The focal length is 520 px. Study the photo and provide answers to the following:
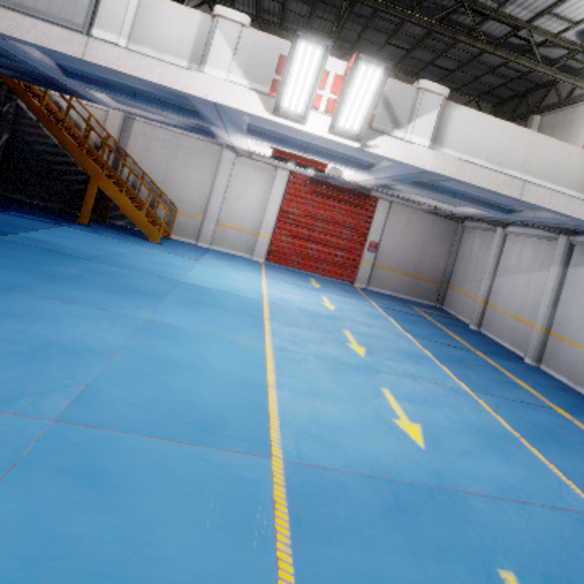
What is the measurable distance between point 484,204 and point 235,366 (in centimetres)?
835

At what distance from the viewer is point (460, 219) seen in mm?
20987

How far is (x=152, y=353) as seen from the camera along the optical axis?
25.0 feet

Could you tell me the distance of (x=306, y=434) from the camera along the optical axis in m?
6.19

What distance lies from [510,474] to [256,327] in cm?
552

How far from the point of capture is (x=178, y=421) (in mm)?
5790

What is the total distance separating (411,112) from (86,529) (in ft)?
25.8

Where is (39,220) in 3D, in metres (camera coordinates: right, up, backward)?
(-7.28, 2.22, -16.49)

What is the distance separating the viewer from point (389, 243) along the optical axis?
21358 millimetres

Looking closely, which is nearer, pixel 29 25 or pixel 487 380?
pixel 29 25

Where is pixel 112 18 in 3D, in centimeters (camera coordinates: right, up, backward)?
(-284, 443, -842)

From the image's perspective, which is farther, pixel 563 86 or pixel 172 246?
pixel 172 246

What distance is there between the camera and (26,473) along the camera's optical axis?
440 cm

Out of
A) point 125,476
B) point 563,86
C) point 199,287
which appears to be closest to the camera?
point 125,476

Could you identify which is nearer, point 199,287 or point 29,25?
point 29,25

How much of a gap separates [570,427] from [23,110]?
2018cm

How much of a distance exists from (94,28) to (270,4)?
11.3 meters

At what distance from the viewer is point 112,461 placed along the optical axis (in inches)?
189

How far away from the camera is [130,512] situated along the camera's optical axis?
420 cm

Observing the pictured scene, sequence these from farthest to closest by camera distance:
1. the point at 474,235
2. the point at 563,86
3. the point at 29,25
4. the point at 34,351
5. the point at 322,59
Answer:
the point at 474,235
the point at 563,86
the point at 29,25
the point at 322,59
the point at 34,351

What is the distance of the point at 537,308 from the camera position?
48.1 ft

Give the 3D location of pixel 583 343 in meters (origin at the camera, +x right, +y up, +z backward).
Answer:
(7.39, -1.31, -12.36)

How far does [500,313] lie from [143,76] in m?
13.2
